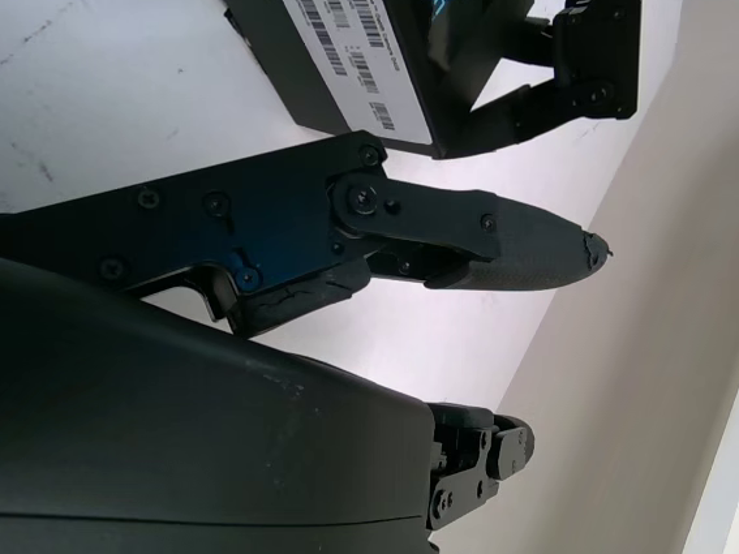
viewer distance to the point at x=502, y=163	0.421 m
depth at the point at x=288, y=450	0.074 m
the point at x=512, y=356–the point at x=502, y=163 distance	0.295 m
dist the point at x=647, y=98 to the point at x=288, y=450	0.883 m
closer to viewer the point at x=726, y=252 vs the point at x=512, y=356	the point at x=512, y=356
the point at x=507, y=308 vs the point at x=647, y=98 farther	the point at x=647, y=98
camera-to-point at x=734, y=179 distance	0.835 m
